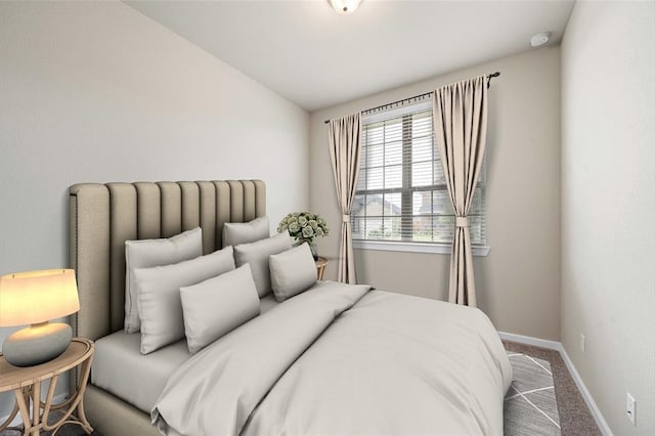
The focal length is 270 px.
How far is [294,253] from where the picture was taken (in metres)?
2.14

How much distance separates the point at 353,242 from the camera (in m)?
3.59

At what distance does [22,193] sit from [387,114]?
127 inches

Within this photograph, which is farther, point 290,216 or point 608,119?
point 290,216

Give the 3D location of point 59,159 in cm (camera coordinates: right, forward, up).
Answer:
(-160, 164, 35)

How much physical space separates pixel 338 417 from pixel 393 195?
279cm

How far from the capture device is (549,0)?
6.30ft

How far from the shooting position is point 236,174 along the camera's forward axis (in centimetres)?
278

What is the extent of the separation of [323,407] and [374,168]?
9.76 ft

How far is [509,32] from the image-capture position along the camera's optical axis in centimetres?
227

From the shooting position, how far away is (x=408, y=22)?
2119 mm

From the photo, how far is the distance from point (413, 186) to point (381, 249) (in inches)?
33.4

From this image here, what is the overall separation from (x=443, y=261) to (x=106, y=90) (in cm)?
326

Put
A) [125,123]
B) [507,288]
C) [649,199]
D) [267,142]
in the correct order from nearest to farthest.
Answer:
1. [649,199]
2. [125,123]
3. [507,288]
4. [267,142]

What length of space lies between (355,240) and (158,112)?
249 centimetres

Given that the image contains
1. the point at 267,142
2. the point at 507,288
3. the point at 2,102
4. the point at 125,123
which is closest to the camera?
the point at 2,102

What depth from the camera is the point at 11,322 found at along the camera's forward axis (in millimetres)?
1141

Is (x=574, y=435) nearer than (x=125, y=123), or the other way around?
(x=574, y=435)

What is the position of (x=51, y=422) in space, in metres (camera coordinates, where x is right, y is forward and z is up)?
(-1.51, 1.50, -1.11)

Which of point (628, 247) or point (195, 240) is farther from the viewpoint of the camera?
point (195, 240)

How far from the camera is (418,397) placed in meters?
0.93

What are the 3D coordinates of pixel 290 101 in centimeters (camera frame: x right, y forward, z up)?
(-48, 355, 150)

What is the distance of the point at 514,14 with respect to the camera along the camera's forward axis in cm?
206
